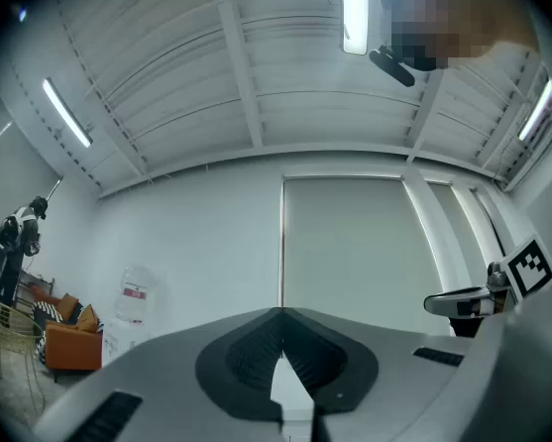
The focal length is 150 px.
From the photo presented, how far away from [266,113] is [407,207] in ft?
6.21

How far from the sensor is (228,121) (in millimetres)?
1536

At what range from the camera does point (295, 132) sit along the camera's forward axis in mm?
1628

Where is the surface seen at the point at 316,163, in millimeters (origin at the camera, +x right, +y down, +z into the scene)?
(460, -677, 1643)

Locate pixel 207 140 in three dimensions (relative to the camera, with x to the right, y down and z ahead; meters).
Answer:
(-0.867, -1.029, 1.720)

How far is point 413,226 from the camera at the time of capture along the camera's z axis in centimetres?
120.8

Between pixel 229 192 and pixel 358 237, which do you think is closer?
pixel 358 237

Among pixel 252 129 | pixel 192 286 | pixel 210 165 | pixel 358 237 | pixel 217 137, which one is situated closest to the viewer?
pixel 192 286

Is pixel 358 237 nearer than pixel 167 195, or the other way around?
pixel 358 237

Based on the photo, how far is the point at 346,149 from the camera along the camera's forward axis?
1530mm

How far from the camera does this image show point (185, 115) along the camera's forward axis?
4.692ft

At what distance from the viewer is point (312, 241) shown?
1288 mm

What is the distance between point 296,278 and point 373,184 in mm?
1437

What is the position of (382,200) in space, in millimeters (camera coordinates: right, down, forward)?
(1175, -248, 1440)

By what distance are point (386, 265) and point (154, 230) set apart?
2388 mm

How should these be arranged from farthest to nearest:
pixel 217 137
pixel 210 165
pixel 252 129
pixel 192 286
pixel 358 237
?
1. pixel 210 165
2. pixel 217 137
3. pixel 252 129
4. pixel 358 237
5. pixel 192 286

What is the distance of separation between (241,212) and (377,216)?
1.35m

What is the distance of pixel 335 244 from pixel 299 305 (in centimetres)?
60.5

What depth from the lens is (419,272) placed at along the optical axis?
0.95 m

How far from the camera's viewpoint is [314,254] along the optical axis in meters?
1.22

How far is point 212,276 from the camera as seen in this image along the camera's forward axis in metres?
1.07

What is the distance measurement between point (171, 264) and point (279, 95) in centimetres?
193.0

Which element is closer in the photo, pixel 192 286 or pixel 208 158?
pixel 192 286
